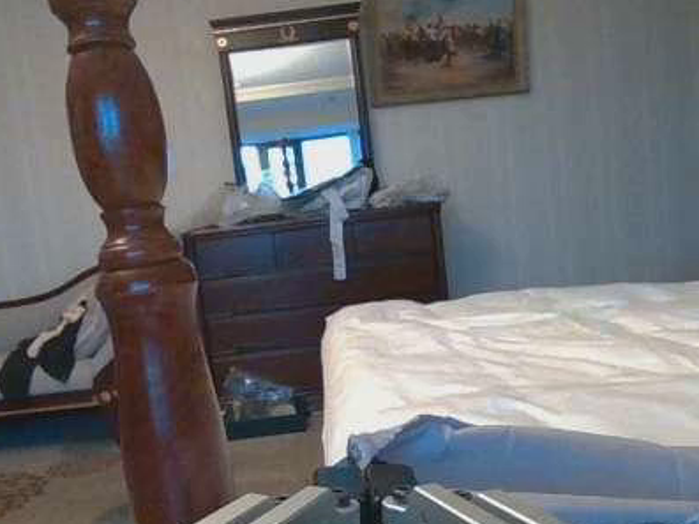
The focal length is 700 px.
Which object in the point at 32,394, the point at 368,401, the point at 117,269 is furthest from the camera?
the point at 32,394

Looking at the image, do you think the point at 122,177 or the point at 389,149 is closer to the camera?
the point at 122,177

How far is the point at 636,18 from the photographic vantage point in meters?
3.693

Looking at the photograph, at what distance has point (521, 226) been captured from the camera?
12.170 ft

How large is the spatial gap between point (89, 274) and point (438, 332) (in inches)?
105.47

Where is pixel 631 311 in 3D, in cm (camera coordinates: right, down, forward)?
(52.3, 9.3, 130.8)

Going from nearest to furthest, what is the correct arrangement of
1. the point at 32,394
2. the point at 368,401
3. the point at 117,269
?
the point at 117,269, the point at 368,401, the point at 32,394

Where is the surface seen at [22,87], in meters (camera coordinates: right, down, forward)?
(-1.660, -0.885, 3.520)

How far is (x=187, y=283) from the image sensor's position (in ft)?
2.042

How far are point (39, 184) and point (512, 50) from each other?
2516mm

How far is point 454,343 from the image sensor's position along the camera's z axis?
3.959 ft

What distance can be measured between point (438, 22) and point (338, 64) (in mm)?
554

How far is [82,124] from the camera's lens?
57.3cm

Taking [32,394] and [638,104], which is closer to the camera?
[32,394]

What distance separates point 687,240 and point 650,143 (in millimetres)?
554

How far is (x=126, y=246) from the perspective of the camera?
0.592 metres

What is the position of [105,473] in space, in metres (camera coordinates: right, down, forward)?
(-0.950, 0.822, 2.604)

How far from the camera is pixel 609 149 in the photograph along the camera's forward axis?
3719 mm

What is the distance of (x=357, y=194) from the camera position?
3229 millimetres

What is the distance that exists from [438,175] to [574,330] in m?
2.540

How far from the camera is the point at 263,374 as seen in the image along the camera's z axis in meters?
3.192

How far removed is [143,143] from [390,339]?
79.0 cm

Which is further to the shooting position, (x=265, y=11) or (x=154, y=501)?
(x=265, y=11)
